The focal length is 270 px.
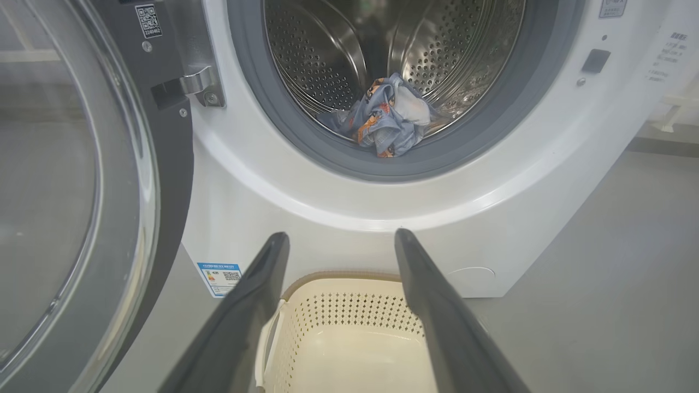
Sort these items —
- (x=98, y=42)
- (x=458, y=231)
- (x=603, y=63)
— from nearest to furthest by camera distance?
(x=98, y=42) → (x=603, y=63) → (x=458, y=231)

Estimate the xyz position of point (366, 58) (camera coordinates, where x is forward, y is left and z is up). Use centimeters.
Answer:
(54.3, -3.4, 26.8)

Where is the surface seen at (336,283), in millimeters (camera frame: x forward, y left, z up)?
(410, 21, -145)

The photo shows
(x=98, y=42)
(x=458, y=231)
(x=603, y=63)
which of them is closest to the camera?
(x=98, y=42)

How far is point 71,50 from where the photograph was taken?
13.1 cm

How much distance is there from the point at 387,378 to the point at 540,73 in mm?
467

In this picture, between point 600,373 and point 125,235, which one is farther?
point 600,373

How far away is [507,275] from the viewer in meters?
0.459

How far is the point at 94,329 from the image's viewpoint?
133mm

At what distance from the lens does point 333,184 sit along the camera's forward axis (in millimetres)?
337

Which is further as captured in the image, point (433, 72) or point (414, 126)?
point (433, 72)

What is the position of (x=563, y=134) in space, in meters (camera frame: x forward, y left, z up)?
(0.298, -0.244, 0.064)

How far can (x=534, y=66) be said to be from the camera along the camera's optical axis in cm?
25.8

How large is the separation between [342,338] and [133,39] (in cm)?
48.2

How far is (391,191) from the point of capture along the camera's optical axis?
0.350 meters

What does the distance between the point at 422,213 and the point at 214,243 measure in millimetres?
298

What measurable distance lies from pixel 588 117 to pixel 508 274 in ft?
0.936

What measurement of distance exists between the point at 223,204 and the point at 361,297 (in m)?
0.258

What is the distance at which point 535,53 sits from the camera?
10.09 inches

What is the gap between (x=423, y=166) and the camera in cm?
33.0

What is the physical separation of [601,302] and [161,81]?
795 millimetres

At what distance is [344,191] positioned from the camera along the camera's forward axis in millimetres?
346

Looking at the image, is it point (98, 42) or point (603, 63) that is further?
point (603, 63)
